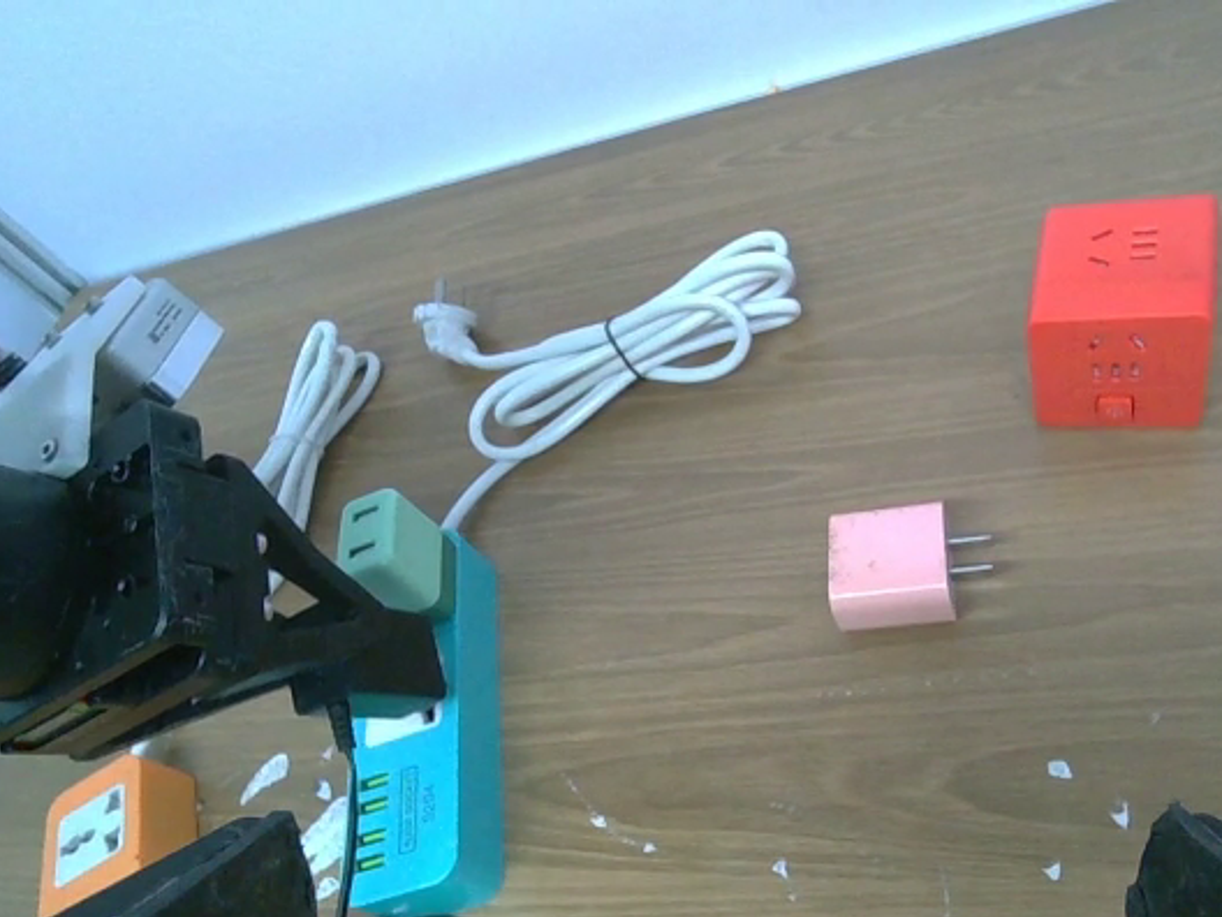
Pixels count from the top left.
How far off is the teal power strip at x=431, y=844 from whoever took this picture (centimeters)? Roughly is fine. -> The teal power strip at x=431, y=844 appears at a camera distance of 32 centimeters.
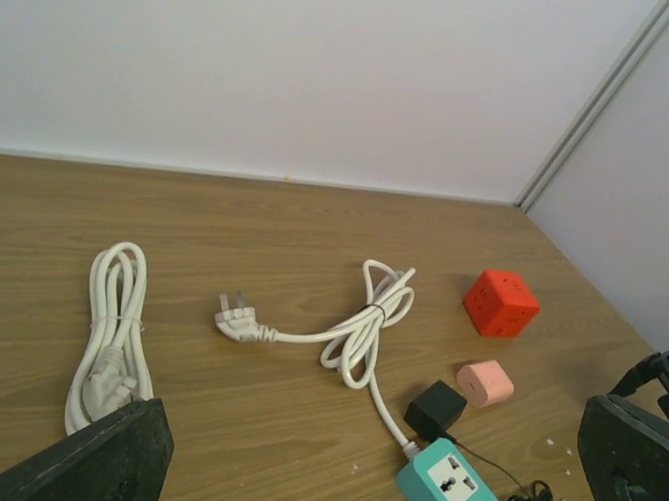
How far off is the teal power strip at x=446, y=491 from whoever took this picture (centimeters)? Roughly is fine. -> The teal power strip at x=446, y=491 appears at a camera distance of 35 centimeters.
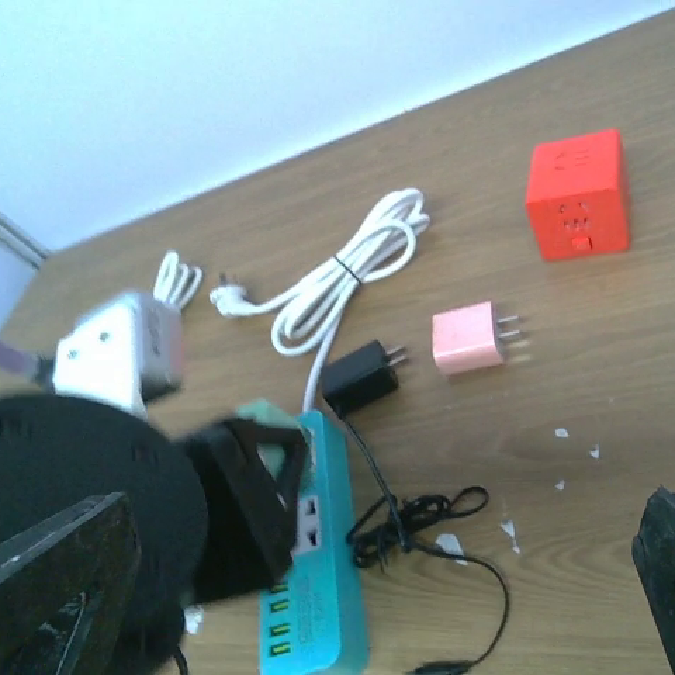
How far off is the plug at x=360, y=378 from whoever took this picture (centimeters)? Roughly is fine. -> The plug at x=360, y=378 appears at a camera distance of 38 centimeters.
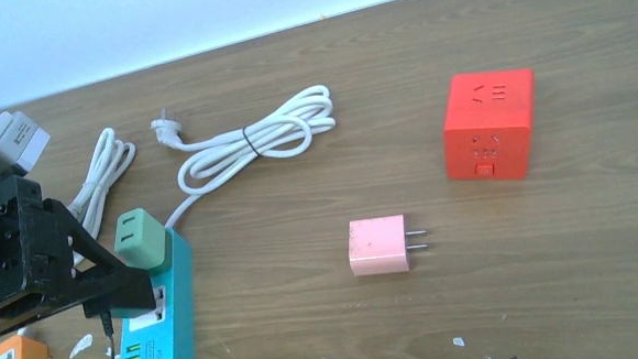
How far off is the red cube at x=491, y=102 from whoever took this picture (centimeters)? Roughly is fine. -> The red cube at x=491, y=102 appears at a camera distance of 31 centimeters.
